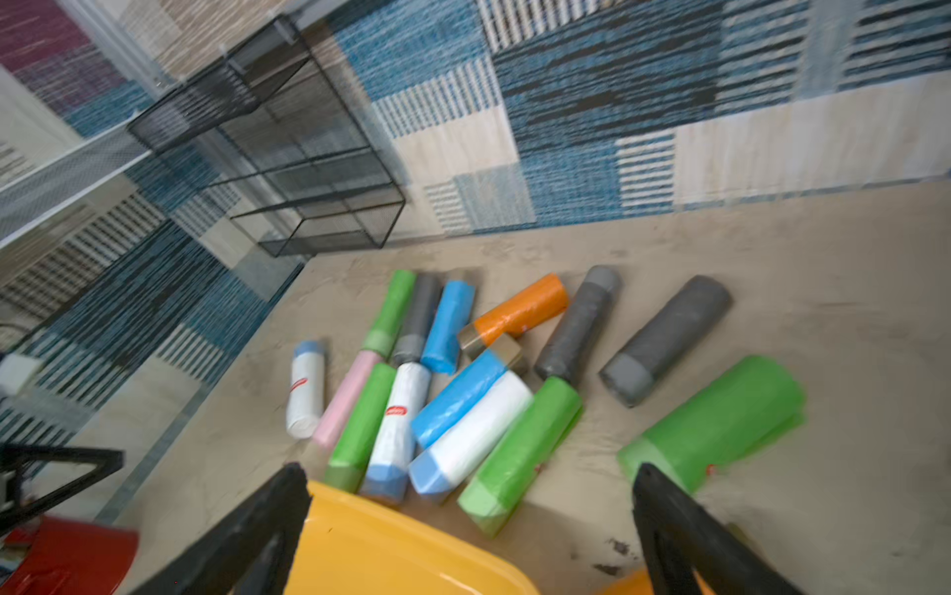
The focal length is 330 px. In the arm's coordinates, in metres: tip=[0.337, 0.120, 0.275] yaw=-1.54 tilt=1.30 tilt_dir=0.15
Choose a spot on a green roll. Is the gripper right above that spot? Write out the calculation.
Green roll: pixel (720, 417)
Going straight down, the gripper lands: below the image
Error right in the image: about 0.129 m
Error up in the image: about 0.101 m
Image right, in the arm's axes = (cos(yaw), sin(yaw)) = (cos(-1.54), sin(-1.54)) = (0.031, -1.000)
Image up, in the arm's axes = (-sin(yaw), cos(yaw)) = (1.000, 0.031)
Move = error right * image right + error up * image up = 0.129 * (0.031, -1.000) + 0.101 * (1.000, 0.031) = (0.105, -0.126) m
Goal = tip + move = (0.337, 0.120) + (0.105, -0.126) = (0.442, -0.006) m
Distance to move = sqrt(0.105^2 + (-0.126)^2) = 0.164 m
Lined up (within 0.02 m)? 0.164 >= 0.02, so no
